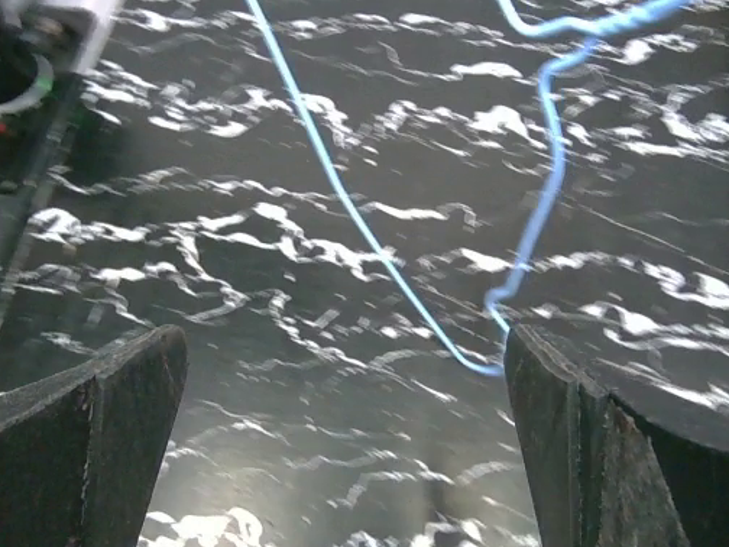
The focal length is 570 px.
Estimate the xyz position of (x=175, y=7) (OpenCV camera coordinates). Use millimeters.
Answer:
(-176, -247, 529)

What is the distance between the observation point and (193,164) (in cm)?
45.4

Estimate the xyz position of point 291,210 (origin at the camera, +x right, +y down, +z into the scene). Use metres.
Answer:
(-0.055, -0.047, 0.430)

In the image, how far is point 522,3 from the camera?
502mm

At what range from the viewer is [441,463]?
349 millimetres

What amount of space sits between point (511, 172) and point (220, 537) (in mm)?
320

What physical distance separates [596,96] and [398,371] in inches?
10.95

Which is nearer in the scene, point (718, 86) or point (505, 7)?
point (718, 86)

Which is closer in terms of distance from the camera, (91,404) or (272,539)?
(91,404)

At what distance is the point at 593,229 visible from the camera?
1.334 ft

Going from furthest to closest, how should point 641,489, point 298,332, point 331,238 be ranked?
point 331,238, point 298,332, point 641,489

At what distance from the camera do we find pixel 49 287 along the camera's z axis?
0.42 meters

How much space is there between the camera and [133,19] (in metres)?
0.53

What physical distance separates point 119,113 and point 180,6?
0.13 m

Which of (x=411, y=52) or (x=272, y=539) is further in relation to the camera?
(x=411, y=52)

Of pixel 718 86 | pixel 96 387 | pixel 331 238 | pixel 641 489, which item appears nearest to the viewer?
pixel 641 489

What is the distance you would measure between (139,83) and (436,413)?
0.37m

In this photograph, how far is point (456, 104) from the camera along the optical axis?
1.511 ft

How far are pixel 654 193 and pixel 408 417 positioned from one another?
0.25 metres

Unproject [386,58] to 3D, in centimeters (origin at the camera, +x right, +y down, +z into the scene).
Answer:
(1.9, -18.4, 48.6)

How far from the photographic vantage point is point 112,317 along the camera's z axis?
404 mm

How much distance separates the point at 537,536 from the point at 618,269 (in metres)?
0.18

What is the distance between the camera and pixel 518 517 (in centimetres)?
33.3
